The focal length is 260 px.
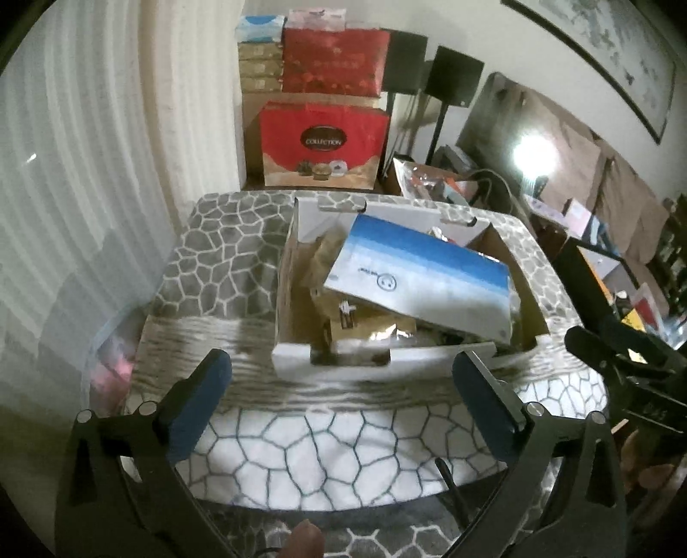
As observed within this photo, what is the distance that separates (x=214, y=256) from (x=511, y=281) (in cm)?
34.7

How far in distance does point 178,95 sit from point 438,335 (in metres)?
0.443

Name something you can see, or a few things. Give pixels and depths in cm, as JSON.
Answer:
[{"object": "cardboard box", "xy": [344, 371], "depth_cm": 18.5}, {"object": "tabletop", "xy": [223, 266], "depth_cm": 28.8}]

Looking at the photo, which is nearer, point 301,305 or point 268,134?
point 301,305

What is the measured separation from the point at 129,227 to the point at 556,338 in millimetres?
692

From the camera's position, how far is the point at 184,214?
0.392 metres

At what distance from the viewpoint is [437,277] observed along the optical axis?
0.758ft

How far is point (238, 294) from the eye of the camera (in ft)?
0.875

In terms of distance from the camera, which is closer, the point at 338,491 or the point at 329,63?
the point at 338,491

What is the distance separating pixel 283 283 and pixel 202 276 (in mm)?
133

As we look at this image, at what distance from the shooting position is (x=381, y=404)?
0.677 feet

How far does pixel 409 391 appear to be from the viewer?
0.216m

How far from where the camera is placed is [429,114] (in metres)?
0.967

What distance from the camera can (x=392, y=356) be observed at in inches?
6.73

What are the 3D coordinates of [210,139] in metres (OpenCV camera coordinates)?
(-0.253, -0.265, 0.412)

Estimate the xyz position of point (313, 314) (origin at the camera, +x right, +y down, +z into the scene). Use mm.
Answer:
(-24, 31, 221)

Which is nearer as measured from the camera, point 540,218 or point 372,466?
point 372,466

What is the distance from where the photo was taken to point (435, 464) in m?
0.170
